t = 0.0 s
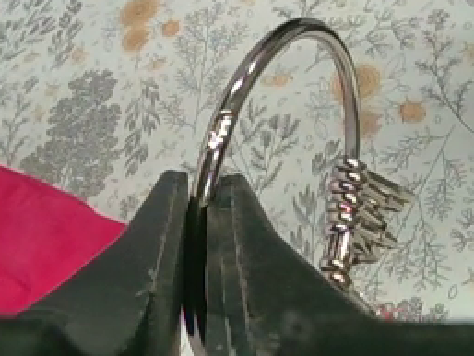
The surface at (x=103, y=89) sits sixty-eight centimetres from the camera.
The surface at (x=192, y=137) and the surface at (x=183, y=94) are five centimetres apart.
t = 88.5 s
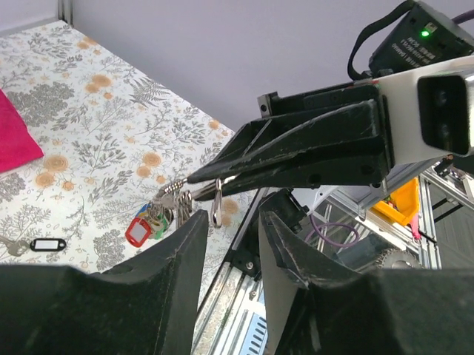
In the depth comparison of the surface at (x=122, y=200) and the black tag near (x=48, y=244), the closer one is the black tag near (x=48, y=244).
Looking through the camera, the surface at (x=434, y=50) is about twenty centimetres away.
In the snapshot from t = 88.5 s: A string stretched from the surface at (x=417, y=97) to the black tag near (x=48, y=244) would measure fifty-two centimetres.
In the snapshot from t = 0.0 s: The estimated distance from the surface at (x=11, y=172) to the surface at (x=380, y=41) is thirty-four centimetres.
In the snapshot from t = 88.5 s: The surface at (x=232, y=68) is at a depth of seventy-six centimetres.
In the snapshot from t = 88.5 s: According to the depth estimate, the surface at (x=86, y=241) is forty-eight centimetres from the camera.
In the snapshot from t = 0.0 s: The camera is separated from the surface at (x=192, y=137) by sixty-one centimetres.
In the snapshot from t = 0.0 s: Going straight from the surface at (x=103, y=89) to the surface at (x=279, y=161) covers twenty-one centimetres.
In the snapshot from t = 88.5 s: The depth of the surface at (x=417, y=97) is seventeen centimetres.
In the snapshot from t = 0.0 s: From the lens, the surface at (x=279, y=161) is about fifty-six centimetres away.
